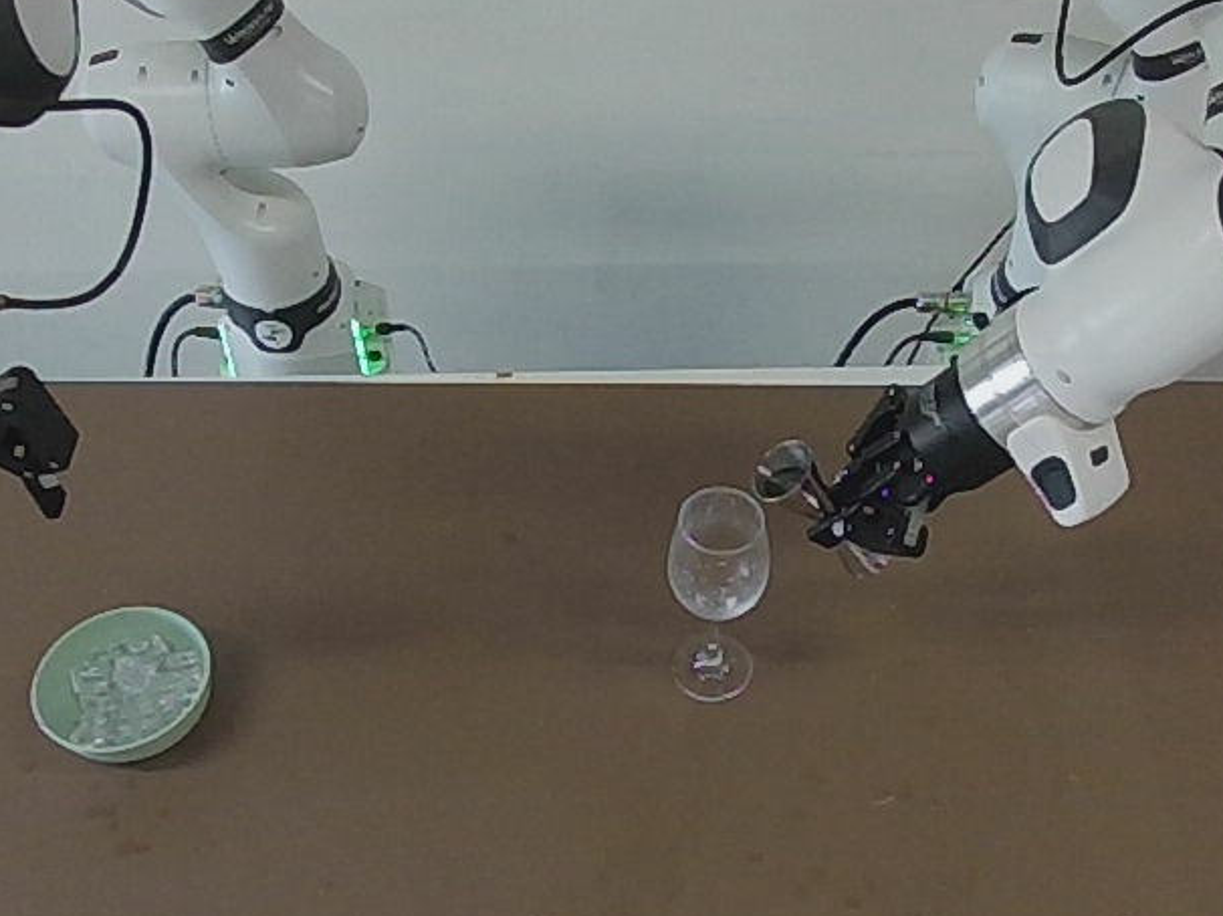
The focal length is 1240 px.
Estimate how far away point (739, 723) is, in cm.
101.8
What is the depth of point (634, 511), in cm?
115.1
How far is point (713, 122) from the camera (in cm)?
170.0
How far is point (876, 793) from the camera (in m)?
0.986
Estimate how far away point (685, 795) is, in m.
0.978
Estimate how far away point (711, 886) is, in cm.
93.6
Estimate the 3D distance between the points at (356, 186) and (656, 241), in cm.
43.9
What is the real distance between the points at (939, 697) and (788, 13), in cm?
100.5
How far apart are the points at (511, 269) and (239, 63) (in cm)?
84.7
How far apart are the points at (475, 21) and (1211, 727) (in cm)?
122.6
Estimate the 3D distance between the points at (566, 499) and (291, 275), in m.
0.370
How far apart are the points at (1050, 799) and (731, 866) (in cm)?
26.3
